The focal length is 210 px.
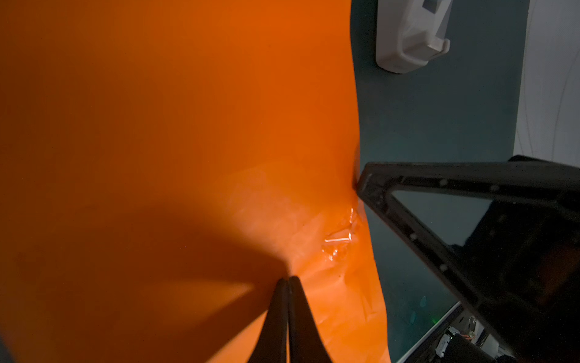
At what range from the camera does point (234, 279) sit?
8.4 cm

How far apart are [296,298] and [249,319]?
0.03m

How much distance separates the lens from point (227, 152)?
7.1 centimetres

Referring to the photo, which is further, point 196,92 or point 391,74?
point 391,74

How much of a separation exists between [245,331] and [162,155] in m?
0.07

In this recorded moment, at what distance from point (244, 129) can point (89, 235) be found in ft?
0.18

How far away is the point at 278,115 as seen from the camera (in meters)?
0.07

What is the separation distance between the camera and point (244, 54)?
0.07 m

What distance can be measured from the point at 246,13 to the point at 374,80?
163 mm

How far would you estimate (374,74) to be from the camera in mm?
190

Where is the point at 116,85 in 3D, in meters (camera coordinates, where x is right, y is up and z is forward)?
(-0.046, 0.024, 0.054)

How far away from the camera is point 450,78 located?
0.25 meters

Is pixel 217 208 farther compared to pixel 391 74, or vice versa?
pixel 391 74

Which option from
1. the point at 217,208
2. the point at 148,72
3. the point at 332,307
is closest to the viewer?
the point at 148,72

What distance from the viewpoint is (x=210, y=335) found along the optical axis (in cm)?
8.2

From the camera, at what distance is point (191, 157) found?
65mm

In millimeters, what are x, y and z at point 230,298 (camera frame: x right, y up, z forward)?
(-24, -44, 84)

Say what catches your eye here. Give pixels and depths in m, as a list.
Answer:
- white tape dispenser (410,31): 0.169 m
- paper (187,124): 0.062 m
